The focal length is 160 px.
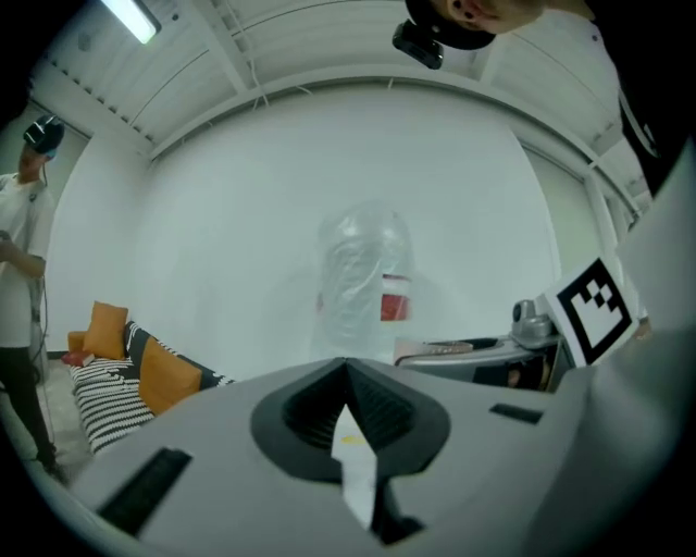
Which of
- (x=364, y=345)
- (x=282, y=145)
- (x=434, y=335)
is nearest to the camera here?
(x=364, y=345)

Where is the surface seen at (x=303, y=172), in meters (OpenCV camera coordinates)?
(-0.241, -0.559, 0.793)

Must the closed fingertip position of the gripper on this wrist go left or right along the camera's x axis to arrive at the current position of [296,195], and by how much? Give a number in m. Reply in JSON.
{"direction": "left", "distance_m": 0.273}

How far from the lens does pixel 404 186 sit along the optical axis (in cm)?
72.4

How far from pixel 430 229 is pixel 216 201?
1.245 meters

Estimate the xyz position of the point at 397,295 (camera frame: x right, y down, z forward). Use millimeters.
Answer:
(112, 47, 362)

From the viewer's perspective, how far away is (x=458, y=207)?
2.245 feet

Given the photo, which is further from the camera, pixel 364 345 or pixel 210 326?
pixel 210 326

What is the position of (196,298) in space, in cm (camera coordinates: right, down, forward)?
(-87.0, 13.7, 73.6)

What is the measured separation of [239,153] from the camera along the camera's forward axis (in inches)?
35.04

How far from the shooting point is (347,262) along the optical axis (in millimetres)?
381

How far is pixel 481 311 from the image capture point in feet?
1.955

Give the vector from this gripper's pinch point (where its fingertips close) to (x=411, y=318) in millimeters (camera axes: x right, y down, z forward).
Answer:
(246, 121, 511)

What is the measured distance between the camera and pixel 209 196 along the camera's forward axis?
0.851 meters

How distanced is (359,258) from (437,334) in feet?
1.624

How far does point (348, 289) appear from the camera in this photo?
0.373 metres

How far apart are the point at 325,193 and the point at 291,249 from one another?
1.067 feet

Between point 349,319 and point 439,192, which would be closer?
point 349,319

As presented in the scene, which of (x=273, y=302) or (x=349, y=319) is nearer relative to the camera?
(x=349, y=319)

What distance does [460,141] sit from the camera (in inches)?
29.63

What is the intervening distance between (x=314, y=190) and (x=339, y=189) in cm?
12.8

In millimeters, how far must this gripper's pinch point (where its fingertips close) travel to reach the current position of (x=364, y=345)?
267

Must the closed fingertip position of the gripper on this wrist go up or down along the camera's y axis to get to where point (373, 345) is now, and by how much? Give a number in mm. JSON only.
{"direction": "down", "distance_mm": 107}

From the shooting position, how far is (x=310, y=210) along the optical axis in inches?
29.32

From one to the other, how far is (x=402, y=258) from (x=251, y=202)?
2.817 ft

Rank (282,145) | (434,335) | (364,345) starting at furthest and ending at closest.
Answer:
(282,145)
(434,335)
(364,345)

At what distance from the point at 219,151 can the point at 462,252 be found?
1832 millimetres
